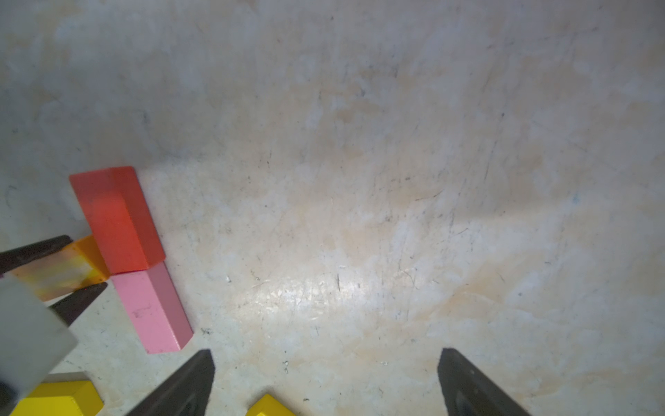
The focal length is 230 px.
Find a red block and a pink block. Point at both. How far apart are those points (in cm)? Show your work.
Red block: at (107, 189), depth ≈ 13.3 cm
Pink block: at (146, 291), depth ≈ 15.2 cm
Difference across the image ≈ 6.0 cm
Depth difference = 15.2 - 13.3 = 1.9 cm
Distance = √(difference across the image² + depth difference²) = √(6.0² + 1.9²) = 6.3 cm
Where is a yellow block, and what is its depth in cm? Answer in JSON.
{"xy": [70, 397], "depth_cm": 18.7}
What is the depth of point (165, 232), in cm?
15.5
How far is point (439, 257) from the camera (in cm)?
14.3
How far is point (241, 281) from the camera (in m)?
0.160
